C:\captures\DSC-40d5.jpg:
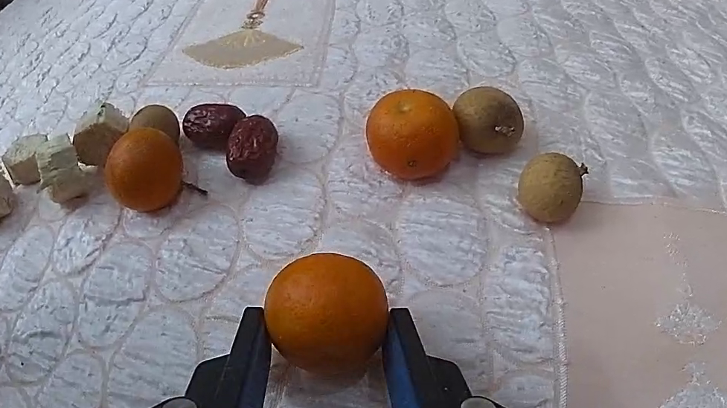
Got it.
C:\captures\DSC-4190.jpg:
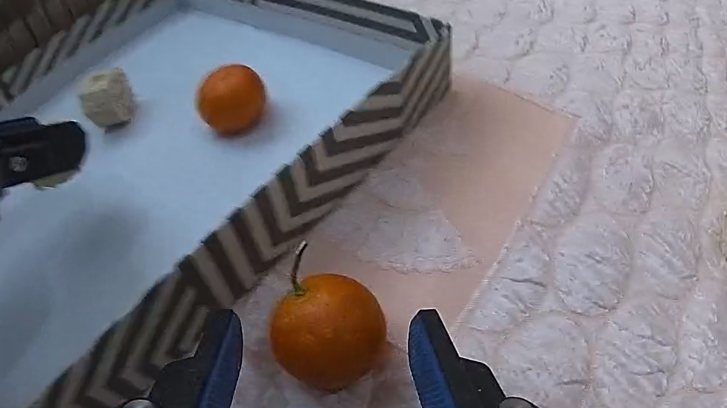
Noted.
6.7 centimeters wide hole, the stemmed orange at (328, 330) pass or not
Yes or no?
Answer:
yes
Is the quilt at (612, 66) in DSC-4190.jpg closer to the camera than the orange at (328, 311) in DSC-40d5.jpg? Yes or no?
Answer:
no
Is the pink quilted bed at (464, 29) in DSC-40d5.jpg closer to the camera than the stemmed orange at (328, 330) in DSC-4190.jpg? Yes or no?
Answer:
no
